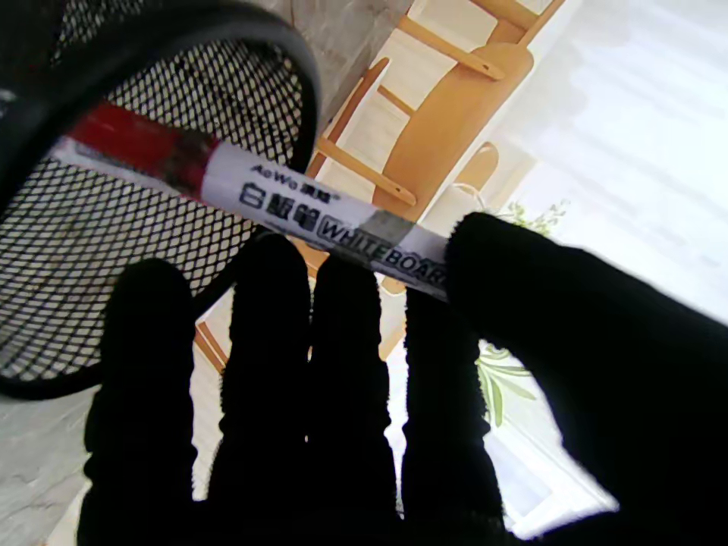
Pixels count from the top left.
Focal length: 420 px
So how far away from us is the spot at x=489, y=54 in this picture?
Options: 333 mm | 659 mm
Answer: 333 mm
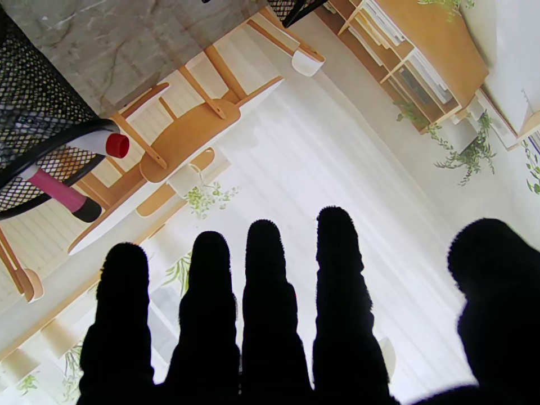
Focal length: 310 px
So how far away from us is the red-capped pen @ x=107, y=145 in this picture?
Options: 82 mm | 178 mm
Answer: 178 mm
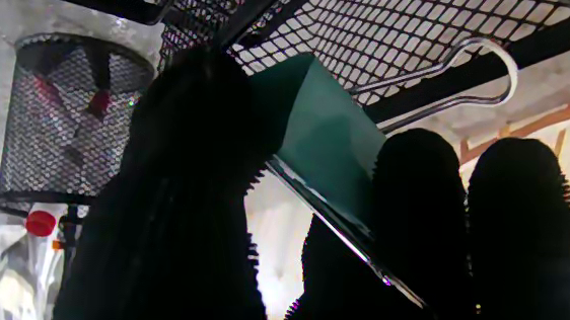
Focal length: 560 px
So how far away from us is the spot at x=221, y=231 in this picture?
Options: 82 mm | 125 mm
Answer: 82 mm
